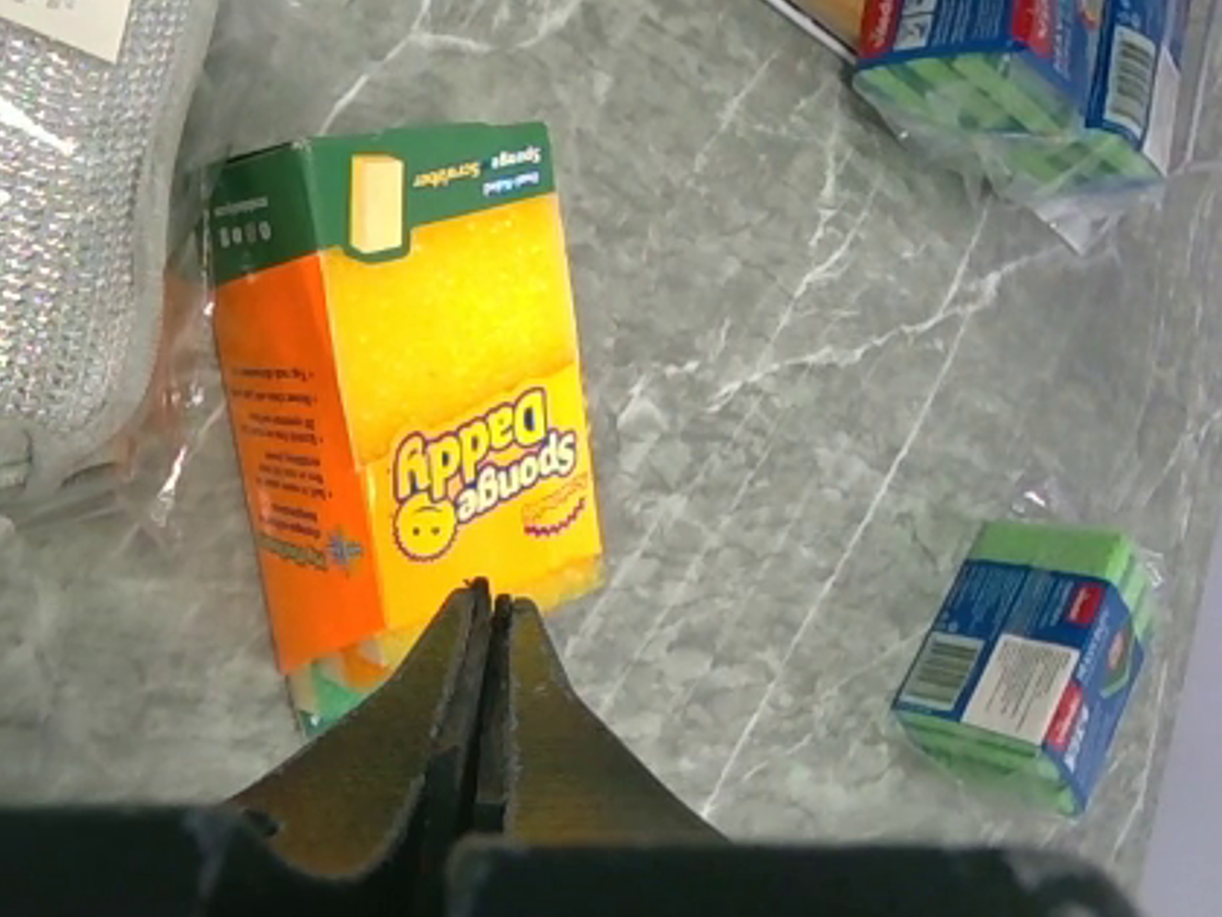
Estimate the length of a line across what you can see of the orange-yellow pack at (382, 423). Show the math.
Real span ~ 9.1 cm
Opposite edges: (238, 444), (580, 395)
Span in the image = sqrt((580 - 238)**2 + (444 - 395)**2) = 345 px
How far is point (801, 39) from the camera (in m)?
0.452
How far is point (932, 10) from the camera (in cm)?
42.4
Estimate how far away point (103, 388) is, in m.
0.230
